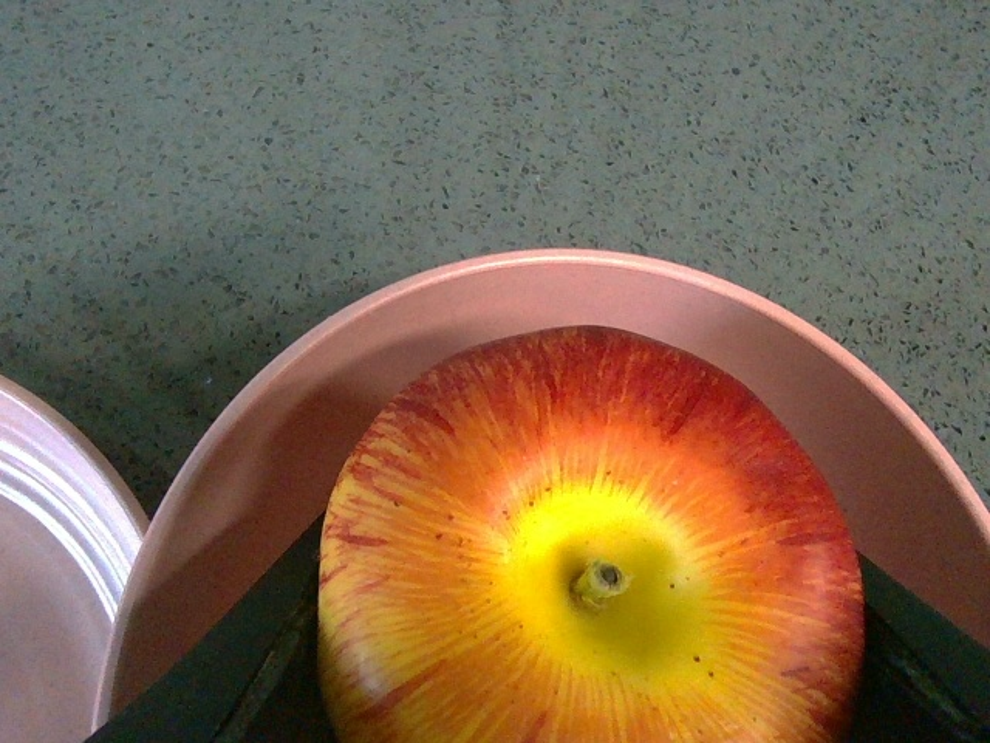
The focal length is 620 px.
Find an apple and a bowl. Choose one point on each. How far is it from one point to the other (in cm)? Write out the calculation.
Apple: pixel (582, 545), depth ≈ 7.1 cm
Bowl: pixel (256, 480), depth ≈ 10.4 cm
Gap across the image ≈ 5.1 cm
Depth gap = 10.4 - 7.1 = 3.3 cm
Total distance = sqrt(gap across the image^2 + depth gap^2) = sqrt(5.1^2 + 3.3^2) = 6.1 cm
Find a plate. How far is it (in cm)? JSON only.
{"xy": [73, 525], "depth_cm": 12.7}
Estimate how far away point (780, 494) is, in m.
0.07
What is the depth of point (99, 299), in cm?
16.6
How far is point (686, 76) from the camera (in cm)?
21.5
